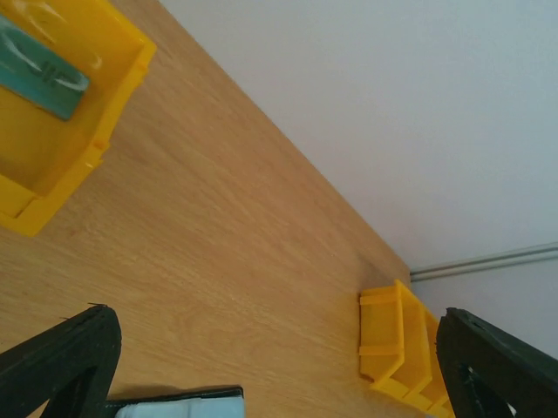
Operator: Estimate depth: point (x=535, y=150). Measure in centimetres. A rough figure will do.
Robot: 55 cm
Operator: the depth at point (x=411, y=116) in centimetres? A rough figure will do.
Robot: 53 cm
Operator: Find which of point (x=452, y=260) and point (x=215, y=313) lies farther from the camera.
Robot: Point (x=452, y=260)
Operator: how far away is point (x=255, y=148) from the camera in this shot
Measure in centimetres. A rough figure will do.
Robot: 51 cm
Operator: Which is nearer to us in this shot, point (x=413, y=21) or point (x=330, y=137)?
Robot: Point (x=413, y=21)
